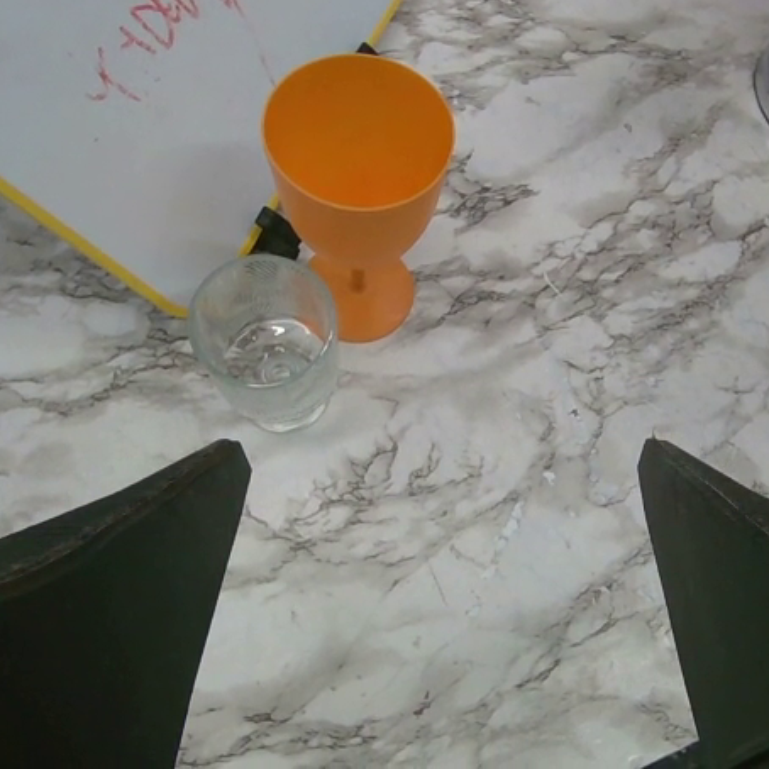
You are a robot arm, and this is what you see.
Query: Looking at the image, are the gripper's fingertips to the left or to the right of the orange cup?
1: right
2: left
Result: 1
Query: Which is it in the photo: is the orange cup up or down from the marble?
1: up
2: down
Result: 1
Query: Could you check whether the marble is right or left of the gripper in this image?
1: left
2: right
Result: 1
